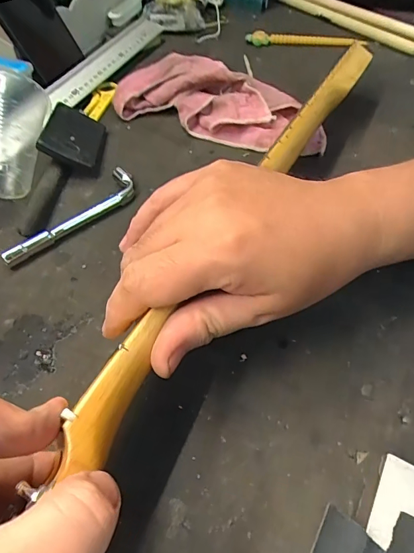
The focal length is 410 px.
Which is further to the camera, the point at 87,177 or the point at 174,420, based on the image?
the point at 87,177

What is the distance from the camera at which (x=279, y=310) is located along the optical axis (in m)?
0.214

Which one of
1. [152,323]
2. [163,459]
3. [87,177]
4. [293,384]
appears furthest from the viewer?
[87,177]

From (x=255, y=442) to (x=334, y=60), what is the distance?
576mm

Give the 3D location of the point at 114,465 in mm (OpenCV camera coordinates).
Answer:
(-50, 103, 219)

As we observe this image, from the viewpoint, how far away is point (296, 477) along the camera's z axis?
22.2cm

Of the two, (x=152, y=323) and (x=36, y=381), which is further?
(x=36, y=381)

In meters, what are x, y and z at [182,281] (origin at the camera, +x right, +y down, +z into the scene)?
(-0.012, 0.002, 0.194)

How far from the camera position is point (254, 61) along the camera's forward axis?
53.0 cm

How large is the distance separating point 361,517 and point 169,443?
4.29 inches

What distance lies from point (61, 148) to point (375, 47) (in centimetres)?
45.4

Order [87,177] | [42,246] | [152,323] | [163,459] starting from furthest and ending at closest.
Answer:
[87,177]
[42,246]
[163,459]
[152,323]

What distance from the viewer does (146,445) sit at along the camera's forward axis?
228 mm

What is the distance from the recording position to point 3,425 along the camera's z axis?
15.1 centimetres

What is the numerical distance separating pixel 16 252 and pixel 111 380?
0.574 ft

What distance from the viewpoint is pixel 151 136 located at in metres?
0.426

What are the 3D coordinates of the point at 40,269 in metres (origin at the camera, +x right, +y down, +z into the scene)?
(-0.129, -0.005, 0.315)

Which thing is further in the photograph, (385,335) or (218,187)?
(385,335)

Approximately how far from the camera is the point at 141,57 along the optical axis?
575mm

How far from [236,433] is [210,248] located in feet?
0.380

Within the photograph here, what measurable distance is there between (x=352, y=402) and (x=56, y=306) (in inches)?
8.30

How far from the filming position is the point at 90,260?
0.322 m

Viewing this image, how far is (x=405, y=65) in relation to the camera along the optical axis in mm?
541
